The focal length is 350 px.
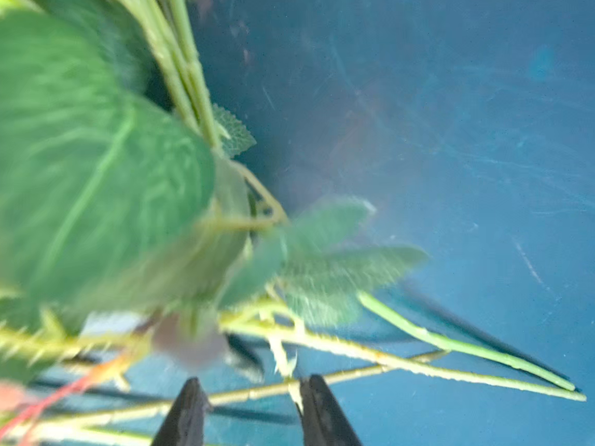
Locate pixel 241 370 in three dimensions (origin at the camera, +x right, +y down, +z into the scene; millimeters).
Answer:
(-27, 65, 166)

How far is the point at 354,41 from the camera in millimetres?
128

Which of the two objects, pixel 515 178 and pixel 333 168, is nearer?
pixel 333 168

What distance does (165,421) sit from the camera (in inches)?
3.22

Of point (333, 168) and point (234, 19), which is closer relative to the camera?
point (234, 19)

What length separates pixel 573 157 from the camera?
0.669ft

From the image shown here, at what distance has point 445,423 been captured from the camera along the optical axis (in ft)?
0.862

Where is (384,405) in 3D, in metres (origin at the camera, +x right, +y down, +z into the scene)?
(0.050, 0.102, 0.226)

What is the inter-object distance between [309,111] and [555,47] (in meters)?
0.118

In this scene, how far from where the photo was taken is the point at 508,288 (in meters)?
0.228

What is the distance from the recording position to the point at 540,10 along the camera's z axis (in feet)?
0.518

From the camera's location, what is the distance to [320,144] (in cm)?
13.9

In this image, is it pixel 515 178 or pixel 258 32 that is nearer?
pixel 258 32

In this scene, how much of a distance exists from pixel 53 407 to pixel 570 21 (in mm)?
266

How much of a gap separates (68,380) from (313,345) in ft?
0.362

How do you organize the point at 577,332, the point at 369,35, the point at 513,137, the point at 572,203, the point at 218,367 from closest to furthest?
the point at 369,35 → the point at 218,367 → the point at 513,137 → the point at 572,203 → the point at 577,332

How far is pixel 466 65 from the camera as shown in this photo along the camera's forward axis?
15.3cm

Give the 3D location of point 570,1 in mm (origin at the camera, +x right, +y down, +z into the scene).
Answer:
(112, -87, 162)

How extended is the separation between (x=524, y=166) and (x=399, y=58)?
0.311 feet

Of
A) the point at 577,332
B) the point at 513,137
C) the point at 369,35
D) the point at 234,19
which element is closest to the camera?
the point at 234,19

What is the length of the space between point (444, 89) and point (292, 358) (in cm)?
13.2

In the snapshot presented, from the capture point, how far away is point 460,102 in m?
0.159

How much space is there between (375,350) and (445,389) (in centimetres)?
7.7
